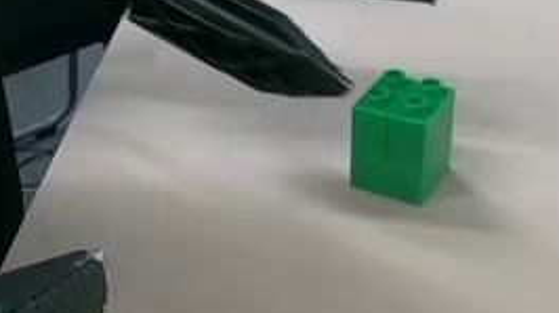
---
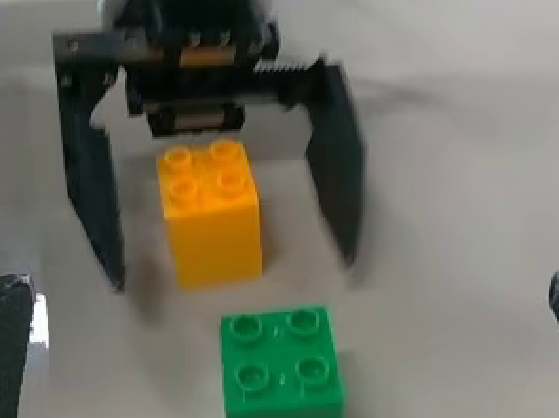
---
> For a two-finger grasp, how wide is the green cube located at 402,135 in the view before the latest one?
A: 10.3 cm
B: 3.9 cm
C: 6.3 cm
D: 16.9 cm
B
